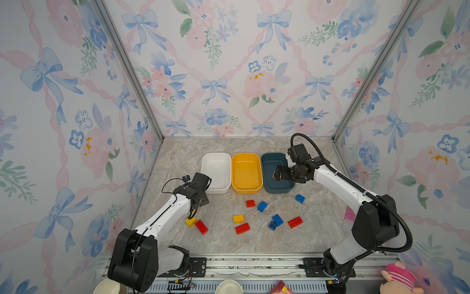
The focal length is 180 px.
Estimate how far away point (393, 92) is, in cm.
81.8
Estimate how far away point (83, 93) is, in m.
0.627
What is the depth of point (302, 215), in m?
0.901
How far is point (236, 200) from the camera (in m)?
0.949
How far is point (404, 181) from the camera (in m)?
0.750
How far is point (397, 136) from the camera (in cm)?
78.6
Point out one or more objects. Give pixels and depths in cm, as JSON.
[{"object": "yellow plastic container", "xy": [247, 170], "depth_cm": 106.4}, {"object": "long red lego", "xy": [240, 229], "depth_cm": 83.9}, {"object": "yellow lego brick", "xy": [238, 219], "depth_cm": 88.2}, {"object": "pink plush toy", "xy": [398, 275], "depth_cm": 68.3}, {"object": "aluminium base rail", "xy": [256, 273], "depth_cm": 74.6}, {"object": "red lego brick", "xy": [298, 221], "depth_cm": 86.2}]
